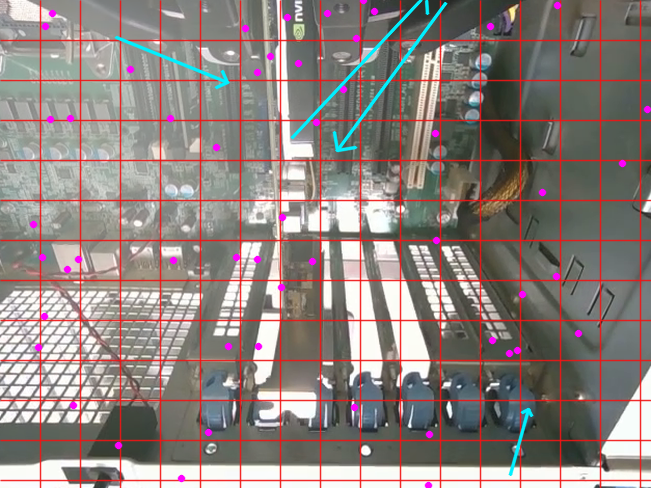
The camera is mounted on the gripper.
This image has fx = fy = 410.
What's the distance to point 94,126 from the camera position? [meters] Point 94,126 is at a depth of 0.222 m.
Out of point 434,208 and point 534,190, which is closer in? Of point 434,208 and point 534,190, the camera is closer to point 534,190.
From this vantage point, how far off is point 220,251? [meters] The estimated depth of point 220,251 from the camera is 0.265 m.
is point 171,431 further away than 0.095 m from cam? Yes.
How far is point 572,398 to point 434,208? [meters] The real-world distance between point 572,398 and point 434,208 is approximately 0.131 m.
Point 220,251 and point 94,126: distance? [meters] Going straight from point 220,251 to point 94,126 covers 0.100 m.
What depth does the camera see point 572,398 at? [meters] Looking through the camera, point 572,398 is about 0.153 m away.
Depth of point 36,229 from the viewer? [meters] Judging by eye, point 36,229 is 0.257 m from the camera.
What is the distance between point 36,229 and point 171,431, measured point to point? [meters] The actual distance between point 36,229 and point 171,431 is close to 0.178 m.
